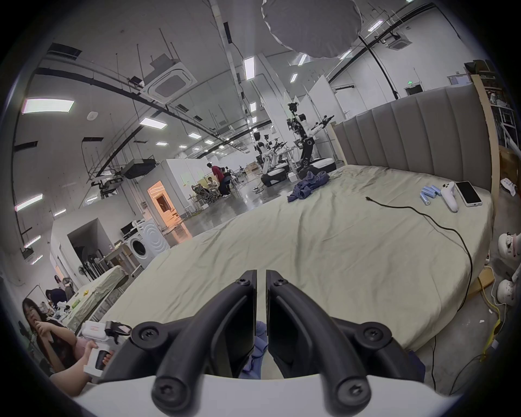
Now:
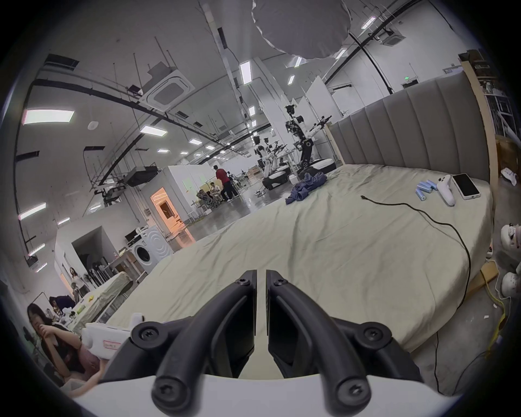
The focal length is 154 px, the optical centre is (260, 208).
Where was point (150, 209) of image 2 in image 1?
[146, 202]
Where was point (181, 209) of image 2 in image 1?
[178, 203]
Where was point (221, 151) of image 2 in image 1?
[220, 146]
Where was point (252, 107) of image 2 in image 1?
[253, 103]
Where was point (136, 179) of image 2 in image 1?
[134, 171]
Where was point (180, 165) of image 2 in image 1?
[178, 158]
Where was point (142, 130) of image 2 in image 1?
[141, 122]
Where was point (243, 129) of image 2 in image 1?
[243, 124]
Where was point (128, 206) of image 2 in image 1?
[125, 198]
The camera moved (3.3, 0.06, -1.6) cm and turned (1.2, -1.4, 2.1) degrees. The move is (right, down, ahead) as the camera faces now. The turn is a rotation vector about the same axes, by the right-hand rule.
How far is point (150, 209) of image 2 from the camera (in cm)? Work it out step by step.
Match in image 1: (146, 202)
Lens distortion: too large to triangulate
Depth ≈ 724.7 cm
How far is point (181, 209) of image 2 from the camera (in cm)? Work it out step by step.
Match in image 1: (178, 203)
Lens distortion: too large to triangulate
Depth ≈ 743.4 cm
